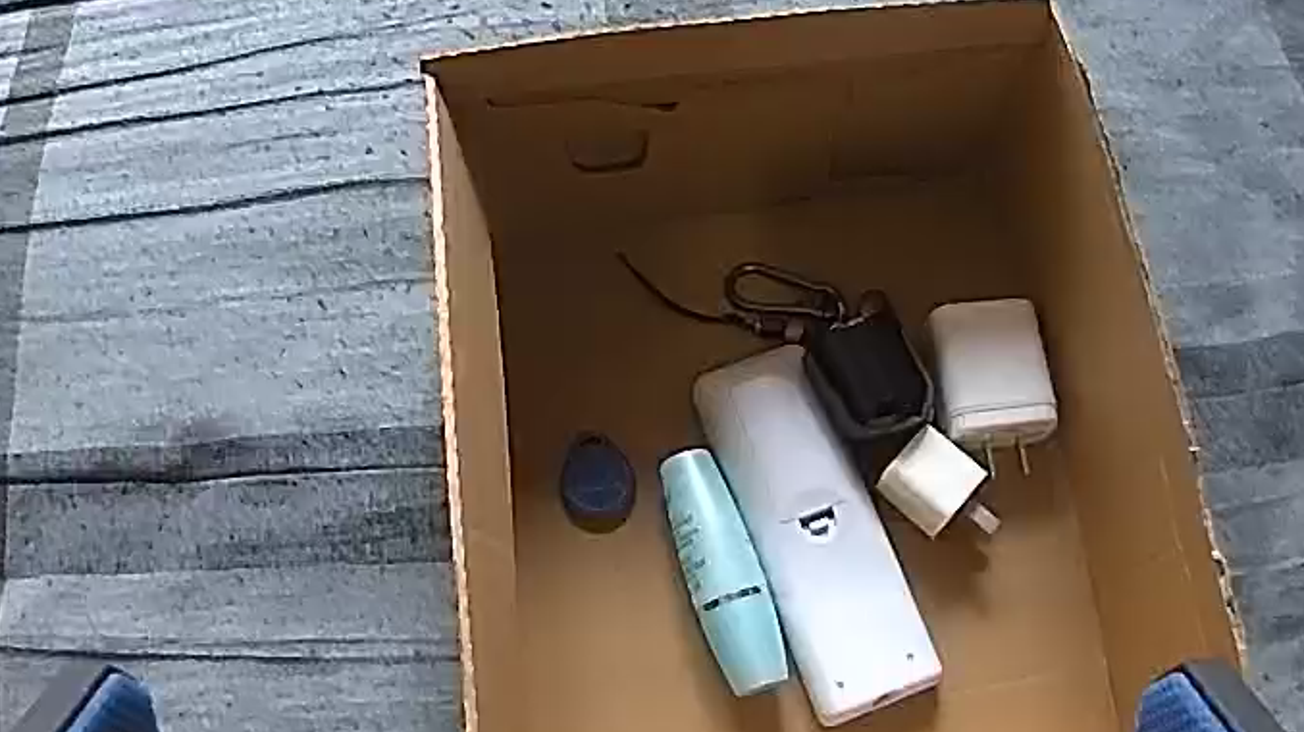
- how far away is the light blue tube @ (723, 571) from the camera in this shot
I need it in inches. Roughly is fine.
- About 16 inches.
- how far away is the carabiner @ (767, 320) from the camera in this shot
I need it in inches. Roughly is fine.
- About 18 inches.
- how far away is the open cardboard box @ (1118, 232) from the camera in this shot
I need it in inches. Roughly is fine.
- About 14 inches.
- how far away is the small blue oval tag @ (598, 484) from the camera in this shot
I need it in inches. Roughly is fine.
- About 17 inches.
- how far away is the smaller white charger @ (935, 484) from the camera in this shot
I need it in inches. Roughly is fine.
- About 16 inches.
- how far away is the bigger white charger @ (992, 365) from the camera in this shot
I need it in inches. Roughly is fine.
- About 17 inches.
- Ignore everything else; how wide is the white remote control @ (823, 551)? I need it in inches. Roughly is fine.
- About 2 inches.
